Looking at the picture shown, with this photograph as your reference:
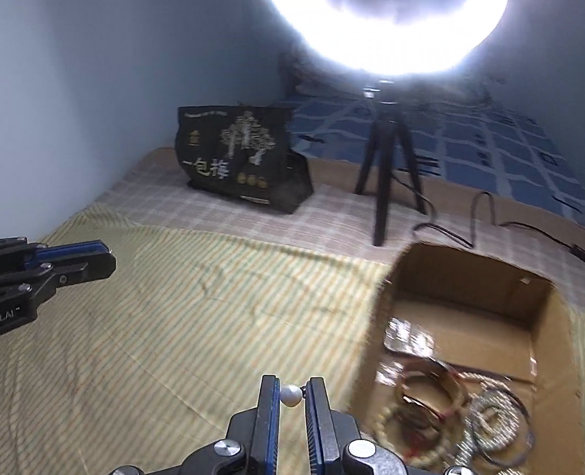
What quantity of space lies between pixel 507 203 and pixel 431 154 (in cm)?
24.4

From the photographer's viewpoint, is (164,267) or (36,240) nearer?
(164,267)

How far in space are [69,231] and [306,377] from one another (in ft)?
1.63

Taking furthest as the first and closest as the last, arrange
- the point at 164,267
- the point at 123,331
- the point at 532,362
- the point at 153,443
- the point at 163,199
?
1. the point at 163,199
2. the point at 164,267
3. the point at 123,331
4. the point at 532,362
5. the point at 153,443

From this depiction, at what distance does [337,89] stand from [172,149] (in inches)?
26.05

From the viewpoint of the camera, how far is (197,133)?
50.6cm

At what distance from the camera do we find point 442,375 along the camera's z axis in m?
0.23

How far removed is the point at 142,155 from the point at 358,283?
593 mm

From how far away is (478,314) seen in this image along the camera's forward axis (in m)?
0.29

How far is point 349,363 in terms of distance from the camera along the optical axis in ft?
0.87

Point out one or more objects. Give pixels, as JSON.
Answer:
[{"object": "cardboard box", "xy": [566, 355]}]

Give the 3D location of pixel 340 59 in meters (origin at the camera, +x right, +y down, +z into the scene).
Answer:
(0.054, -0.208, 0.334)

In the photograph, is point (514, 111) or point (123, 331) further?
point (514, 111)

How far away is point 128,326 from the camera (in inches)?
12.56

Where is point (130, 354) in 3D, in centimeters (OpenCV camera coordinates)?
(-16.6, 11.3, 28.8)

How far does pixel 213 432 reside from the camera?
222 mm

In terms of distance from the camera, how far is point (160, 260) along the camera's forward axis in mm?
403

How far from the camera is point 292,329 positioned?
303 millimetres
